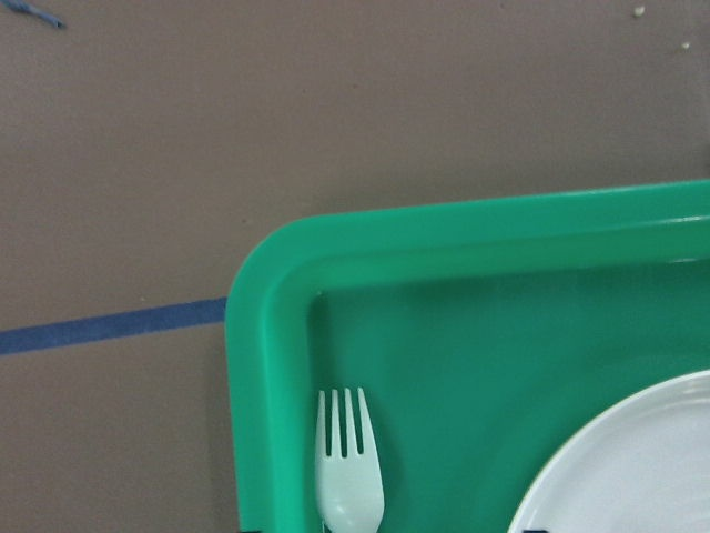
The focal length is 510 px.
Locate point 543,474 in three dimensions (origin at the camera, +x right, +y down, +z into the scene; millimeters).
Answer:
(65, 71, 177)

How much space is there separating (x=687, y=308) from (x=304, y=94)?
0.176 meters

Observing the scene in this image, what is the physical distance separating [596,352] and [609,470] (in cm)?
4.3

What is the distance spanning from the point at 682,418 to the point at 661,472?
22 mm

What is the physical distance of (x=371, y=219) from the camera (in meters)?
0.177

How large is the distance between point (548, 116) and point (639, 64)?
4.3cm

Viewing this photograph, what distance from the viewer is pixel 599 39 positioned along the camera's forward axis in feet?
0.691

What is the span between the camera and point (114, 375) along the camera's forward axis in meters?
0.212

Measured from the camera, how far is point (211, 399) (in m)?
0.210

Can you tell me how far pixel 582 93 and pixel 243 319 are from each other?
6.38 inches

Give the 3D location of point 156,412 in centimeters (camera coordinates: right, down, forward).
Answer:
(-8.1, 5.9, 21.1)

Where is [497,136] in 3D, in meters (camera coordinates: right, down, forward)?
(0.058, -0.054, 0.211)

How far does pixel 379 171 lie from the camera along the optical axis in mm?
212

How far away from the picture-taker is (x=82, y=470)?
0.211 meters

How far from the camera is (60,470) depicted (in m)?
0.212

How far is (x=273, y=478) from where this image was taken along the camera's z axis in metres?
0.173

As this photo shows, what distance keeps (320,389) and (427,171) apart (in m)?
0.098

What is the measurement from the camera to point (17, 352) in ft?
0.705
